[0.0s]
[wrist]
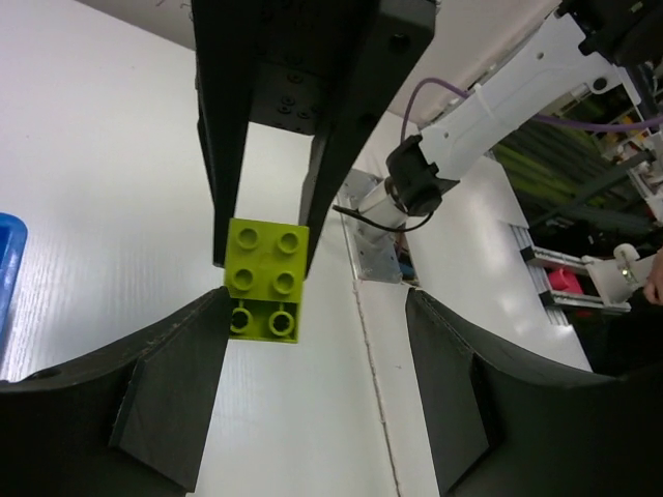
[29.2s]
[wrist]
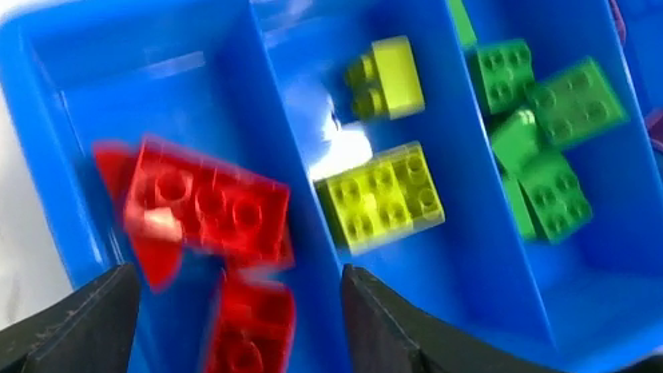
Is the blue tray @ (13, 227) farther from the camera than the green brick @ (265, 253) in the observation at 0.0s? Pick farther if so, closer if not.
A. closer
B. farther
B
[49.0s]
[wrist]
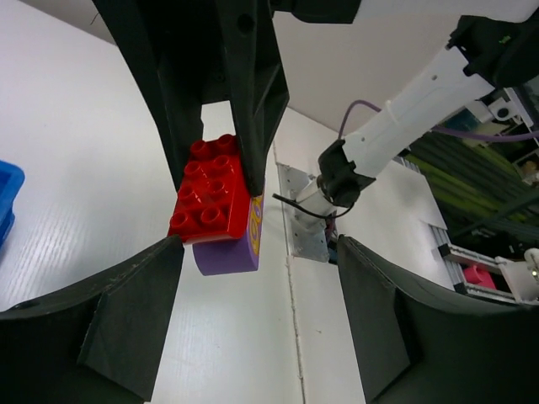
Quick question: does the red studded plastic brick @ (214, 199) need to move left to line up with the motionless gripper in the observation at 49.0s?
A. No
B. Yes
A
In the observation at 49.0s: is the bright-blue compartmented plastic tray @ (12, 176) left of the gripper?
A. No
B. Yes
B
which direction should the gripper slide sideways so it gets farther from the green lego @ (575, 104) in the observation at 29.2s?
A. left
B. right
A
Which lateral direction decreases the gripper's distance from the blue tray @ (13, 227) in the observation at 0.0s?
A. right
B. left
B
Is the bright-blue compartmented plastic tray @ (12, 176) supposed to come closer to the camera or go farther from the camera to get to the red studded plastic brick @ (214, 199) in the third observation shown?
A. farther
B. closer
B
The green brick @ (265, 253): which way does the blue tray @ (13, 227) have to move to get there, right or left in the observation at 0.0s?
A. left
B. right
B
